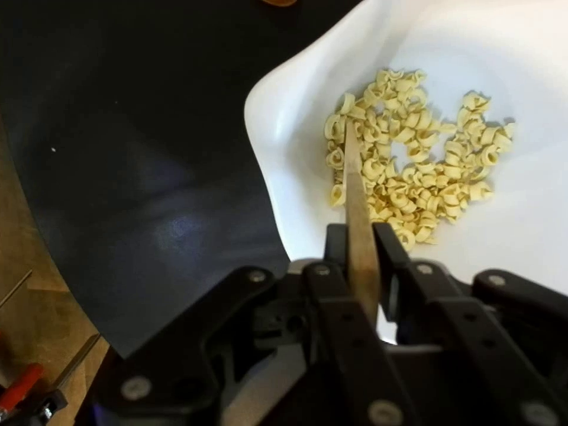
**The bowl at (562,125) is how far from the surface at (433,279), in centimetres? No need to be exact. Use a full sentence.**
As the crow flies, the surface at (433,279) to the bowl at (562,125) is 33 centimeters.

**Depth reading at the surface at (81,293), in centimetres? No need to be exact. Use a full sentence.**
The estimated depth of the surface at (81,293) from the camera is 49 centimeters.

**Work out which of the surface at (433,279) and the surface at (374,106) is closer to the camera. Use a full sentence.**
In the comparison between the surface at (433,279) and the surface at (374,106), the closer to the camera is the surface at (433,279).

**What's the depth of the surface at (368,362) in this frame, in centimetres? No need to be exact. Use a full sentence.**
The surface at (368,362) is at a depth of 8 centimeters.

